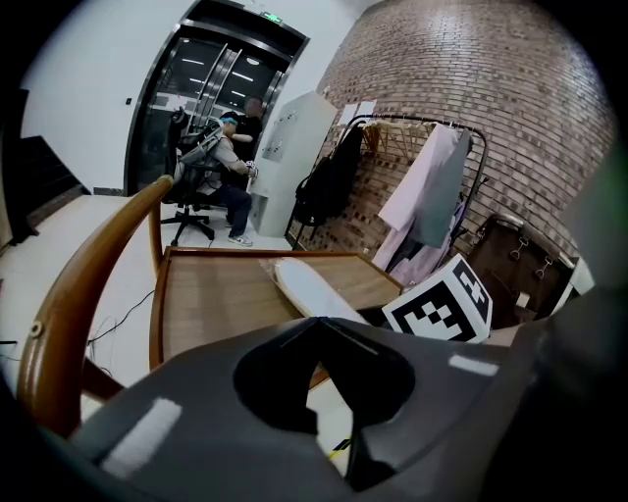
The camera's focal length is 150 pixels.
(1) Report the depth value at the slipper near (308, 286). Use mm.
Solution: 283 mm
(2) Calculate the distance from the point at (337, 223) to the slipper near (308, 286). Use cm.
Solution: 121.5 cm
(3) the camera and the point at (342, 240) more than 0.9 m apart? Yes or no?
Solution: yes
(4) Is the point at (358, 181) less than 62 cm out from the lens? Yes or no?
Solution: no
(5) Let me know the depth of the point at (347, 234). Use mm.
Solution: 1333 mm
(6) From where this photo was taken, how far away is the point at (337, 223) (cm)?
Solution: 143.1 cm
